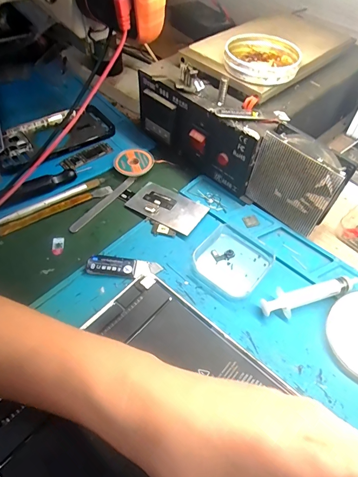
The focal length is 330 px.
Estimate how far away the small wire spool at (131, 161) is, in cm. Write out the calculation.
Endpoints: (113, 162), (154, 162)
Real size ≈ 4.8 cm
Size in pixels = 154 − 113 = 41 px
Depth = focal length × real size ÷ size in pixels = 330 × 4.8 ÷ 41 = 38.6 cm
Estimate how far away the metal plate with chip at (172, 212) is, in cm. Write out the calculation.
Endpoints: (134, 194), (197, 224)
Real size ≈ 7.4 cm
Size in pixels = √((197 − 134)² + (224 − 194)²) = 70 px
Depth = focal length × real size ÷ size in pixels = 330 × 7.4 ÷ 70 = 34.9 cm
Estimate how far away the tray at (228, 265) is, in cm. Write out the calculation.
Endpoints: (201, 242), (258, 283)
Real size ≈ 6.5 cm
Size in pixels = √((258 − 201)² + (283 − 242)²) = 70 px
Depth = focal length × real size ÷ size in pixels = 330 × 6.5 ÷ 70 = 30.6 cm
